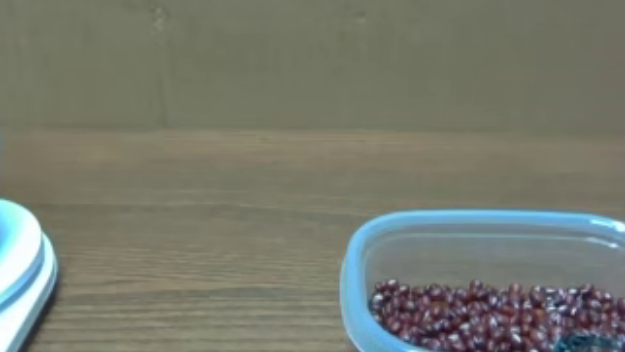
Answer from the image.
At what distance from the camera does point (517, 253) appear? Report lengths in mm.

356 mm

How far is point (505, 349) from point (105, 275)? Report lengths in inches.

10.0 in

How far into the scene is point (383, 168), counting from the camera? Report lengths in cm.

56.0 cm

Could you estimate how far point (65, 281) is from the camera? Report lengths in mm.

412 mm

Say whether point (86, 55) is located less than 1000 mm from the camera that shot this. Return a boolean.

True

